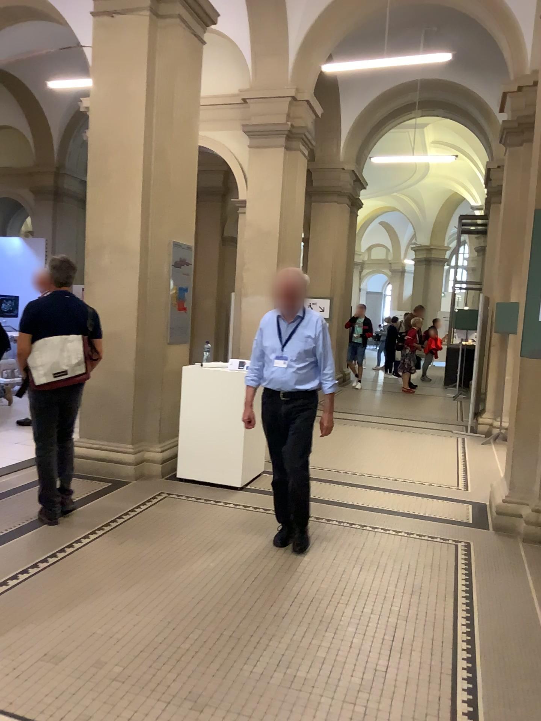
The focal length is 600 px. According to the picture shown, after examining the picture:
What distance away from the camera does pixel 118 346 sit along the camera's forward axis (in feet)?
16.3

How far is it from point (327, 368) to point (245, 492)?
60.9 inches

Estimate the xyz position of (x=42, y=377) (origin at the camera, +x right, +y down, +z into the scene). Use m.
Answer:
(-1.48, 0.12, 3.87)

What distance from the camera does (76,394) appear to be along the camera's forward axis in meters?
4.05

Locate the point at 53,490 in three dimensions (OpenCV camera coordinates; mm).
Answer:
(-1497, 904, 4121)

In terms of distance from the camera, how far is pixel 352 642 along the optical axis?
276 centimetres

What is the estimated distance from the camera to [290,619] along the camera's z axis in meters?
2.93

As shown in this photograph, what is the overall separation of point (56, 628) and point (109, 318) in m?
2.71

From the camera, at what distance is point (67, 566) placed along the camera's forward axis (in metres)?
3.40

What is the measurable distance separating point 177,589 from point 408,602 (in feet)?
4.01

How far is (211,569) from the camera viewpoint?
3445 millimetres

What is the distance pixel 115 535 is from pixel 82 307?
1.52 meters

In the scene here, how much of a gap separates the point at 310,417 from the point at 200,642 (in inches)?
60.3

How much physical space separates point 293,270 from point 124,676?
92.9 inches

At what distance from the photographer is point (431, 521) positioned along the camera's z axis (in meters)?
4.50

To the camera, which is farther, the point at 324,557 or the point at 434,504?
the point at 434,504

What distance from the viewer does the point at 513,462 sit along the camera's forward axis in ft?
15.1

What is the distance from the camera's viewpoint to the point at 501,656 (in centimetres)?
274

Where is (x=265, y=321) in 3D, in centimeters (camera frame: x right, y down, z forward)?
(-4, -24, 393)
